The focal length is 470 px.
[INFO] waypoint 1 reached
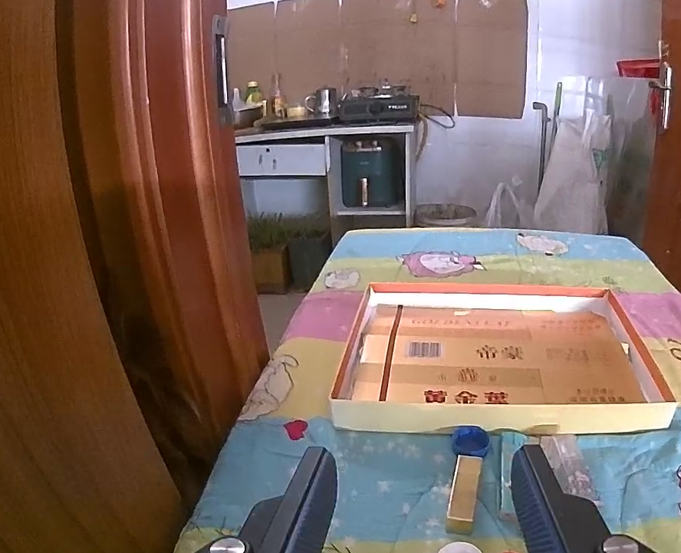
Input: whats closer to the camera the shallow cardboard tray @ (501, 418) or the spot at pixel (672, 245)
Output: the shallow cardboard tray @ (501, 418)
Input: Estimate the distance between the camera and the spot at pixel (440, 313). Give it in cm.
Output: about 55.2 cm
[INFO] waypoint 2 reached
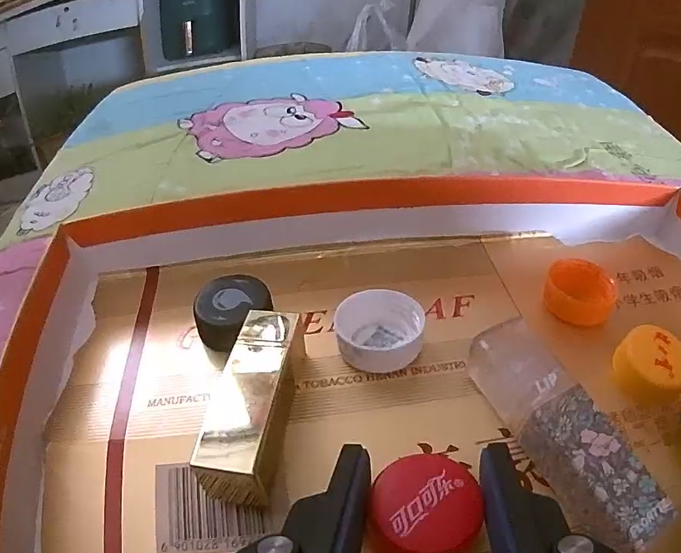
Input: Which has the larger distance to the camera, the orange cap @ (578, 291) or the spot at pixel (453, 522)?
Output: the orange cap @ (578, 291)
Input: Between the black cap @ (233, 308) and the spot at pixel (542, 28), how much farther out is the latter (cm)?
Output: about 108.4 cm
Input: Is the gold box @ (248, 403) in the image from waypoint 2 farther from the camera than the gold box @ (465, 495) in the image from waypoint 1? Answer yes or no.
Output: no
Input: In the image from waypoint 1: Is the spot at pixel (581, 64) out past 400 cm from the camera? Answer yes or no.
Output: no
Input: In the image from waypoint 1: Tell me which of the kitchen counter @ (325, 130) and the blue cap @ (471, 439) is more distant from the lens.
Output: the kitchen counter
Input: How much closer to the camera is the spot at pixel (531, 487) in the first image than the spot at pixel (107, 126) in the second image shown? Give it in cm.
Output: 25.5 cm
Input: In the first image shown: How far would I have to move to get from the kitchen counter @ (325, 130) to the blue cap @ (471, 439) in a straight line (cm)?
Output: about 163.4 cm
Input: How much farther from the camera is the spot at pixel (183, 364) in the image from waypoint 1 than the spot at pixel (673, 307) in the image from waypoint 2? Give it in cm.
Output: 19.7 cm
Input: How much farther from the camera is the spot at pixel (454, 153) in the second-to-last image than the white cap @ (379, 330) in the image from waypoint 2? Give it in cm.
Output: 206.7 cm
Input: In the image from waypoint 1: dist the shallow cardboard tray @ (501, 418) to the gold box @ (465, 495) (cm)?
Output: about 8.3 cm
